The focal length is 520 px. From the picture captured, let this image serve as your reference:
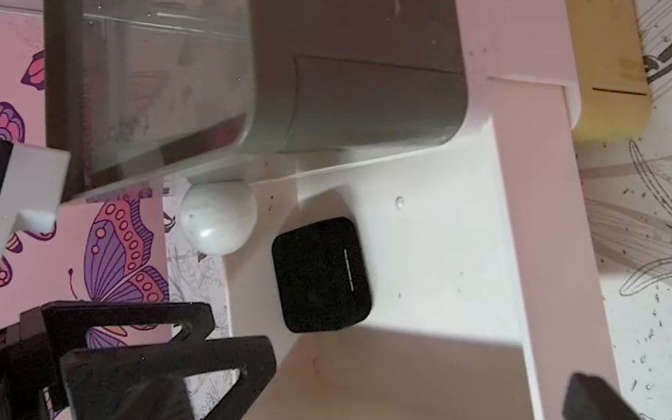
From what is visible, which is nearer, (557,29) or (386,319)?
(557,29)

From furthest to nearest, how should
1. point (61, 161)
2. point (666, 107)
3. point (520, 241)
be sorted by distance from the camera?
point (666, 107), point (61, 161), point (520, 241)

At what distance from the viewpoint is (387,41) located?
12.7cm

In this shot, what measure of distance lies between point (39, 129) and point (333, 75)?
739 mm

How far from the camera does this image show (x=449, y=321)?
254mm

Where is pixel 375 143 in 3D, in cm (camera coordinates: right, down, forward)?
(1.1, -1.7, 13.7)

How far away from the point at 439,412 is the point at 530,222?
5.11 inches

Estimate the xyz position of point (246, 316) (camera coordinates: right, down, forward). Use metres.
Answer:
(-0.049, 0.053, 0.316)

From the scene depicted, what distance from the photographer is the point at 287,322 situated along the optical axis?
1.042 feet

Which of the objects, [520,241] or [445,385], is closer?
[520,241]

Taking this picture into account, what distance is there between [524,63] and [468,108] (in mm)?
36

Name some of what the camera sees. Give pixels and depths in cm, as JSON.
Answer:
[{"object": "black brooch box", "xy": [322, 275], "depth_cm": 29.2}]

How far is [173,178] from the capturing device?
157mm

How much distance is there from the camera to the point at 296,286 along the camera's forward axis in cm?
30.9

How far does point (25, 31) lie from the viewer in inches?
28.68

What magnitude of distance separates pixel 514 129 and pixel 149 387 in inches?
4.80

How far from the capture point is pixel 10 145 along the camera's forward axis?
7.97 inches

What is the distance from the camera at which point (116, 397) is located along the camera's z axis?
7.12 inches
